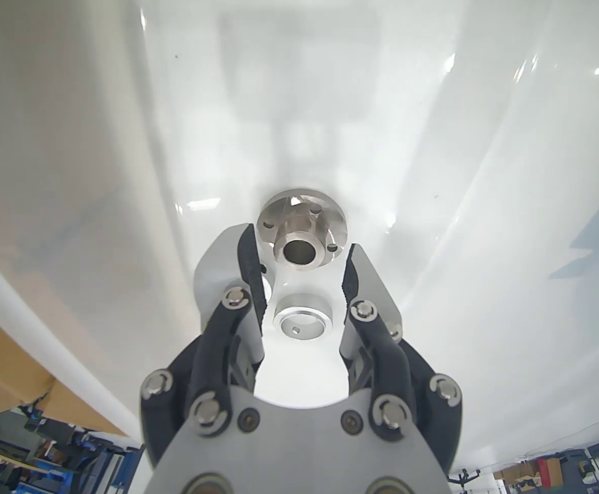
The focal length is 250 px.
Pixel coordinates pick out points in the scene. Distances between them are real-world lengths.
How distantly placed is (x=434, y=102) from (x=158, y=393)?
6.14 inches

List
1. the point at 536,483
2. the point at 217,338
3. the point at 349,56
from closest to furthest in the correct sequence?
the point at 217,338 < the point at 349,56 < the point at 536,483

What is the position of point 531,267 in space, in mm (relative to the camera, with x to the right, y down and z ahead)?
(163, 14, 162)

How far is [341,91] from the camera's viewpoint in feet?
0.364

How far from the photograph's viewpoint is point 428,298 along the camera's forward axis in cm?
18.8

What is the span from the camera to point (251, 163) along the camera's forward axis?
134 millimetres

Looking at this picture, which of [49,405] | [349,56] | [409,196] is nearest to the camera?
[349,56]

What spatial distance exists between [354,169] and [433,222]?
61mm

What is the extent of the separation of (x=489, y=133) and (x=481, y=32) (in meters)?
0.044

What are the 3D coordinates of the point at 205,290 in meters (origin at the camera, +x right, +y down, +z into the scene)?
(-0.037, 0.017, 0.095)

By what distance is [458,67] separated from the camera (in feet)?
0.332

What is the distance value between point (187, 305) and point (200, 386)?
0.529ft

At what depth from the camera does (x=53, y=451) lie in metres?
2.279

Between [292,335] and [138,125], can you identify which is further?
[292,335]

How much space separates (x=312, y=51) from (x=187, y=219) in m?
0.118

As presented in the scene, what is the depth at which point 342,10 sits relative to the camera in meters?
0.093

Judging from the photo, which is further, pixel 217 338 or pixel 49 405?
pixel 49 405

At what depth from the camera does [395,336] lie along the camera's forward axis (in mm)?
81

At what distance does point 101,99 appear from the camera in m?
0.105

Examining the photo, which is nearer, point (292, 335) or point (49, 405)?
point (292, 335)

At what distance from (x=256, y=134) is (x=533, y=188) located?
15.4 centimetres

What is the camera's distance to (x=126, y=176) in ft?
0.425

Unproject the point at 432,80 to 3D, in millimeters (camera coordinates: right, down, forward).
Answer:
(59, -74, 105)
